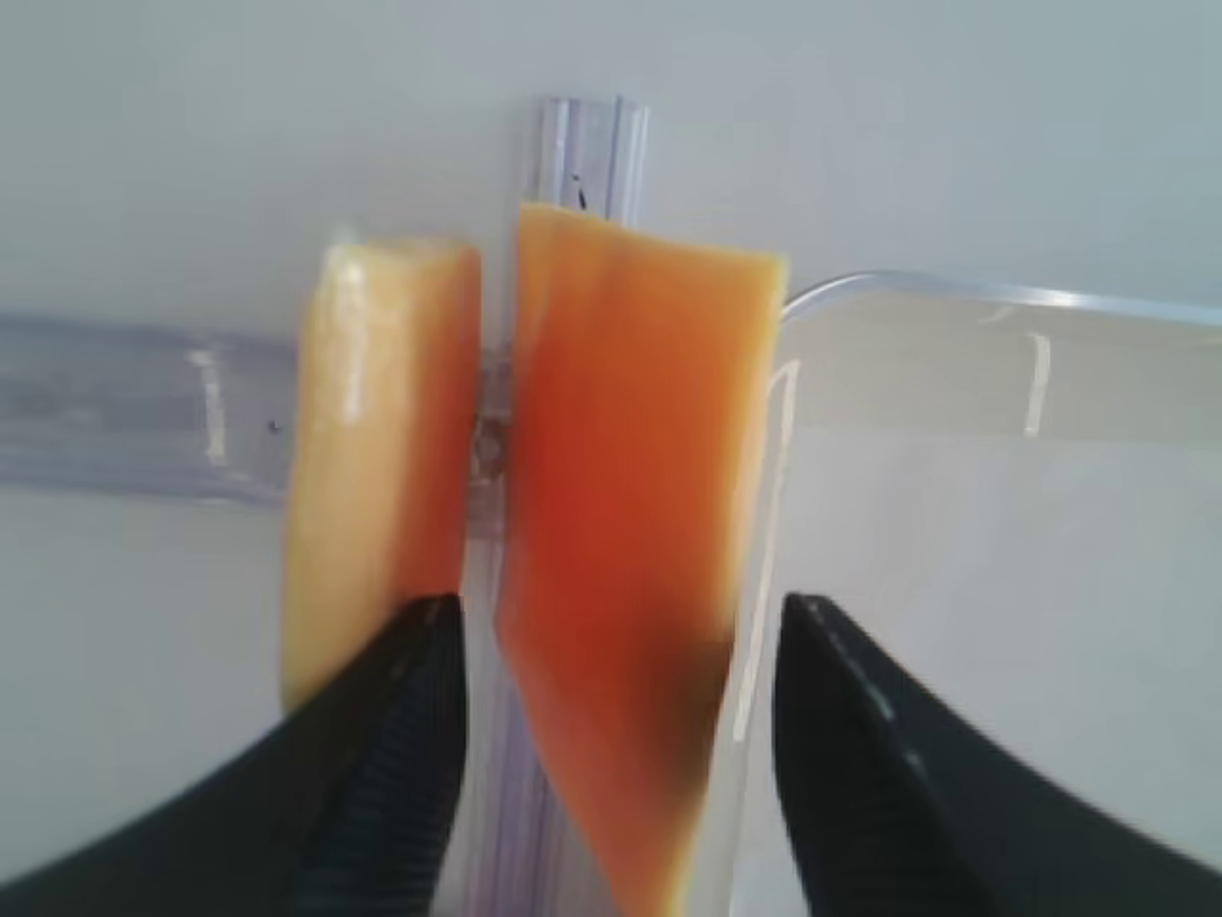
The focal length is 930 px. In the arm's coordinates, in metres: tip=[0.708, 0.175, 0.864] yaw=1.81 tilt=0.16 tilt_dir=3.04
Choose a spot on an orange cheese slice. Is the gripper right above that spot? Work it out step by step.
Orange cheese slice: pixel (631, 556)
Where the gripper would land: (621, 634)
Offset right in the image ~ 0.001 m
Offset up in the image ~ 0.010 m
Image right, in the arm's axes = (cos(yaw), sin(yaw)) = (cos(1.81), sin(1.81)) = (-0.237, 0.972)
Image up, in the arm's axes = (-sin(yaw), cos(yaw)) = (-0.972, -0.237)
Move = offset right * image right + offset up * image up = 0.001 * (-0.237, 0.972) + 0.010 * (-0.972, -0.237) = (-0.010, -0.001) m
Goal = tip + move = (0.708, 0.175) + (-0.010, -0.001) = (0.698, 0.174) m
Distance to move = sqrt((-0.010)**2 + (-0.001)**2) = 0.010 m
Lined up (within 0.02 m)? 0.010 < 0.02, so yes
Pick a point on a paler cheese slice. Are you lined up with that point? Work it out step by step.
Paler cheese slice: pixel (371, 480)
Where the gripper would land: (621, 634)
Offset right in the image ~ -0.028 m
Offset up in the image ~ 0.026 m
Image right, in the arm's axes = (cos(yaw), sin(yaw)) = (cos(1.81), sin(1.81)) = (-0.237, 0.972)
Image up, in the arm's axes = (-sin(yaw), cos(yaw)) = (-0.972, -0.237)
Move = offset right * image right + offset up * image up = -0.028 * (-0.237, 0.972) + 0.026 * (-0.972, -0.237) = (-0.019, -0.033) m
Goal = tip + move = (0.708, 0.175) + (-0.019, -0.033) = (0.689, 0.142) m
Distance to move = sqrt((-0.019)**2 + (-0.033)**2) = 0.038 m
Lined up (within 0.02 m)? 0.038 >= 0.02, so no
